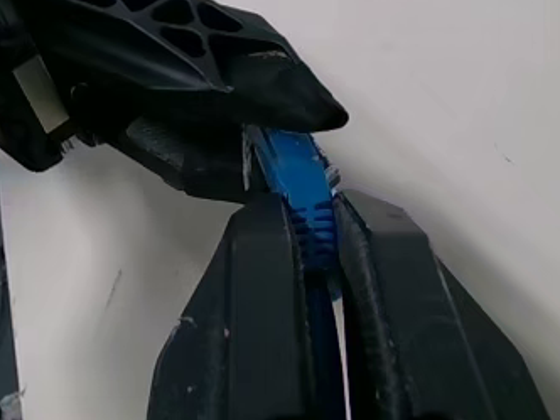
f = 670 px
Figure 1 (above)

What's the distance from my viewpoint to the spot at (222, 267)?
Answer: 75mm
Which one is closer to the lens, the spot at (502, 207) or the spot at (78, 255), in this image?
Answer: The spot at (502, 207)
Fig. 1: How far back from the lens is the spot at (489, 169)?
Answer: 181mm
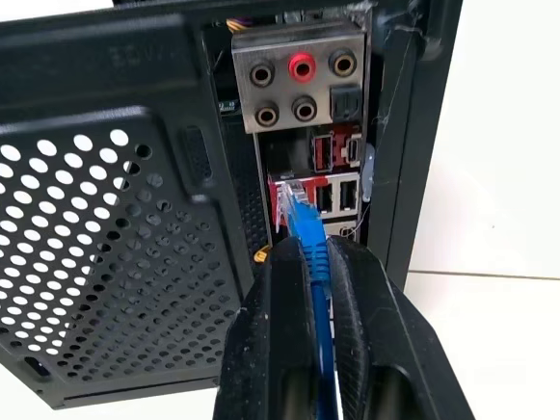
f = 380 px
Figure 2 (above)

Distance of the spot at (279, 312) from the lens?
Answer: 66mm
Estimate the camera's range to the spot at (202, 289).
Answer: 145mm
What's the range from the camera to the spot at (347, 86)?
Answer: 110mm
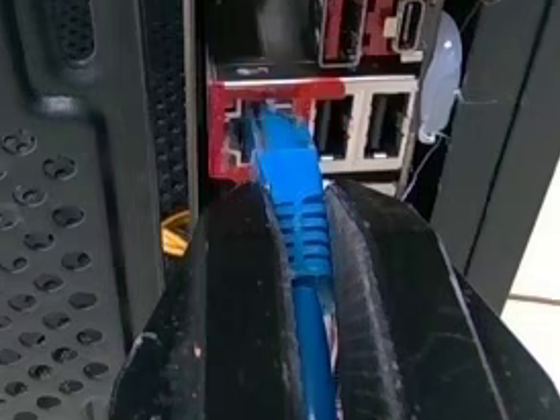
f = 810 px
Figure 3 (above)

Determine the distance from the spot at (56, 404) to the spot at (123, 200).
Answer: 56mm
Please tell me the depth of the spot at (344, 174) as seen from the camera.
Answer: 137mm
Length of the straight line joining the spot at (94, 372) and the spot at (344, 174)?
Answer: 64mm
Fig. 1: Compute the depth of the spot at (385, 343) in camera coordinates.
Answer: 65mm
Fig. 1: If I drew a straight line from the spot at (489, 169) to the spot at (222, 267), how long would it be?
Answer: 124mm
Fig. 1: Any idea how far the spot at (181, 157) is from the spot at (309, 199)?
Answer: 50mm
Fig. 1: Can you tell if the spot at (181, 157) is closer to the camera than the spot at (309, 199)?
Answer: No
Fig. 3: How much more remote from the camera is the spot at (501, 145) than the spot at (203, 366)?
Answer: 75mm
